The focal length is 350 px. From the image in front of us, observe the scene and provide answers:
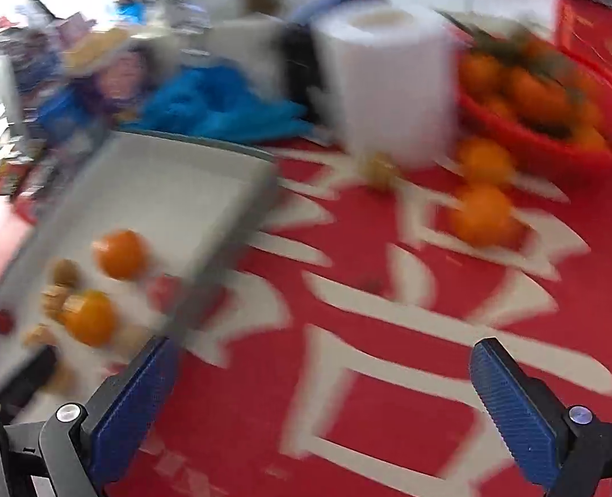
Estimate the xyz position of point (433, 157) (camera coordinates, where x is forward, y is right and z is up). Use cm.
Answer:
(22.2, 8.7, 6.2)

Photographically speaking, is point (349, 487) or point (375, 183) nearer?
point (349, 487)

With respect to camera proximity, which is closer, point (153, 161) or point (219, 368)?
point (219, 368)

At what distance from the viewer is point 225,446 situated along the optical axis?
15.5 centimetres

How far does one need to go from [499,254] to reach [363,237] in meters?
0.082

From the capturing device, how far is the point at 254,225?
21.5cm

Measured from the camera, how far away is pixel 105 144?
29.6 centimetres

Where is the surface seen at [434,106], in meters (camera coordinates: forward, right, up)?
(0.192, 0.078, 0.087)

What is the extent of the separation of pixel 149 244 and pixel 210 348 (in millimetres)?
102

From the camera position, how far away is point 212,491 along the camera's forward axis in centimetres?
14.2

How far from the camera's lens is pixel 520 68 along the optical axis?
0.570 feet

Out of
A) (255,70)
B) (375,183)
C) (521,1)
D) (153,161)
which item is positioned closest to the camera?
(375,183)

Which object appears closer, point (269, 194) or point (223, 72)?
point (269, 194)

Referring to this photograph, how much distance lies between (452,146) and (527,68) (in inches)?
3.12

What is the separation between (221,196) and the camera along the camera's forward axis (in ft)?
0.833

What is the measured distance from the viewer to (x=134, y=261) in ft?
0.692

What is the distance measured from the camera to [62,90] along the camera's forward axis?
0.245 m

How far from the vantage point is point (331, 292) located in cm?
19.2

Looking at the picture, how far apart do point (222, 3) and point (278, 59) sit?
0.070 m

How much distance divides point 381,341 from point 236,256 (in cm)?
9.9

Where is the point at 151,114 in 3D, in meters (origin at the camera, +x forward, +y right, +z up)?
(0.297, -0.150, 0.127)

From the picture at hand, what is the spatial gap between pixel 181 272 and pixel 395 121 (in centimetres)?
16.8

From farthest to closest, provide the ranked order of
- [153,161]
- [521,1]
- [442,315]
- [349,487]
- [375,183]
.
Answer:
1. [521,1]
2. [153,161]
3. [375,183]
4. [442,315]
5. [349,487]
